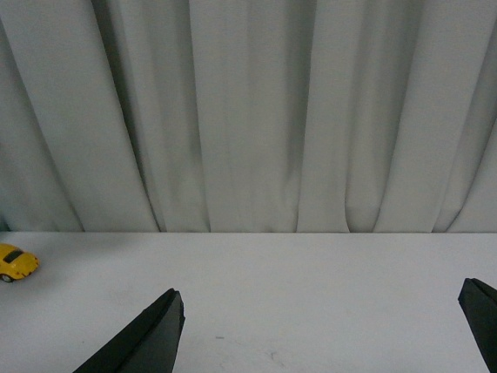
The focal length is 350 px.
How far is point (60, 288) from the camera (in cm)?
48.2
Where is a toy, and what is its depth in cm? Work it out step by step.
Position in the image: (16, 261)
Edges: (19, 248), (19, 279)
Size in pixels = 279 - 248 = 31 px
Physical size ≈ 4.3 cm
Distance = focal length · physical size / size in pixels = 350 · 4.3 / 31 = 48.5 cm
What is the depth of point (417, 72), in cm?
40.1
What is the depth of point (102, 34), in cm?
42.6
